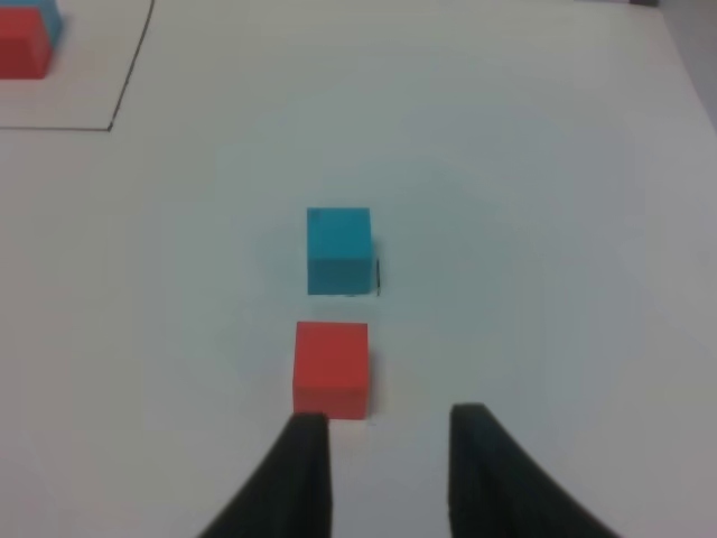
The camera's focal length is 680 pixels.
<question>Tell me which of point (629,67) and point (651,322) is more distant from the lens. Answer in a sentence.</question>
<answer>Between point (629,67) and point (651,322), the greater distance from the camera belongs to point (629,67).</answer>
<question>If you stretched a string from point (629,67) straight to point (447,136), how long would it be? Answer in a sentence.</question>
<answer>The estimated distance from point (447,136) to point (629,67) is 7.9 inches.</answer>
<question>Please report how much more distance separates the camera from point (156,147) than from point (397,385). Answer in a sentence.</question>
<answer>Relative to point (397,385), point (156,147) is further back by 4.5 inches.</answer>
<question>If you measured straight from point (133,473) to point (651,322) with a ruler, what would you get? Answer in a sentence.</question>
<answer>The estimated distance from point (651,322) to point (133,473) is 12.7 inches.</answer>
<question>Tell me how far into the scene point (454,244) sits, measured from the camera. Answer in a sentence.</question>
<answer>The camera is separated from point (454,244) by 18.6 inches.</answer>
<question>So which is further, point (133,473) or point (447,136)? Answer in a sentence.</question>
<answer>Between point (133,473) and point (447,136), the one lying at greater depth is point (447,136).</answer>
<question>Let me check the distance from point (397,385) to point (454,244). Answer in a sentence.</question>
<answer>Between point (397,385) and point (454,244), the distance is 4.7 inches.</answer>
